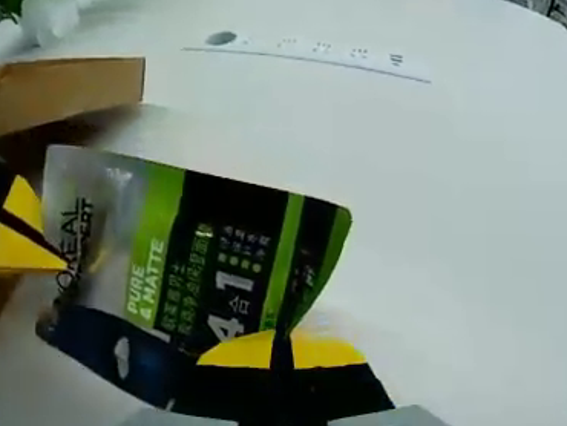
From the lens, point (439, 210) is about 191mm away.
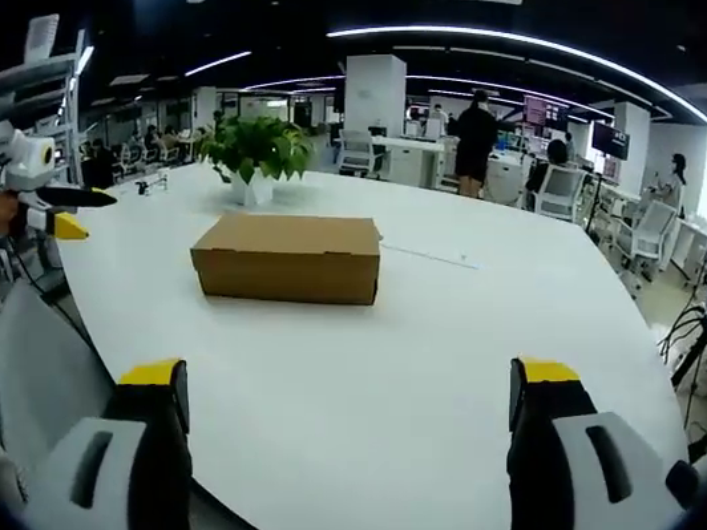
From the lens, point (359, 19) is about 3026mm away.
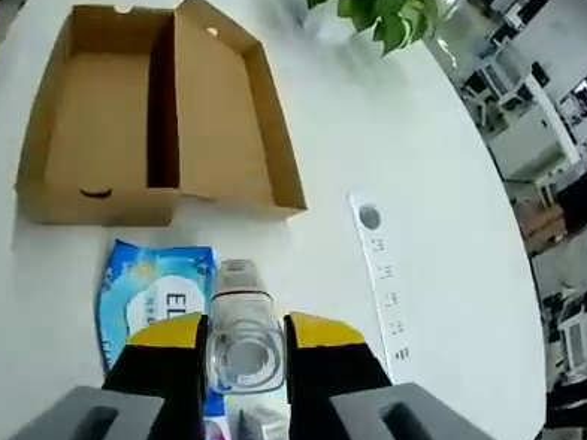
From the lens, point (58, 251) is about 262mm away.
